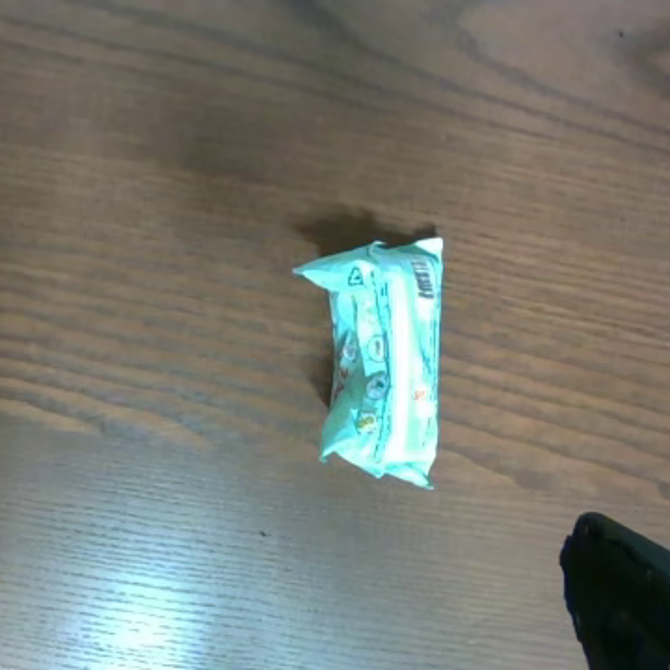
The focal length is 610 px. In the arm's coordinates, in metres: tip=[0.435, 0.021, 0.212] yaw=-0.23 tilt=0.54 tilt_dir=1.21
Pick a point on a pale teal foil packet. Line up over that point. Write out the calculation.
Pale teal foil packet: at (380, 280)
Spot straight below the gripper: (231, 435)
Offset right in the image: about 0.068 m
Offset up in the image: about 0.077 m
Image right, in the arm's axes = (cos(yaw), sin(yaw)) = (cos(-0.23), sin(-0.23)) = (0.974, -0.228)
Image up, in the arm's axes = (-sin(yaw), cos(yaw)) = (0.228, 0.974)
Move = offset right * image right + offset up * image up = 0.068 * (0.974, -0.228) + 0.077 * (0.228, 0.974) = (0.084, 0.059) m
Target = tip + move = (0.435, 0.021) + (0.084, 0.059) = (0.519, 0.080) m
Distance to move = sqrt(0.084^2 + 0.059^2) = 0.103 m
Already lined up (within 0.02 m)? 0.103 >= 0.02, so no
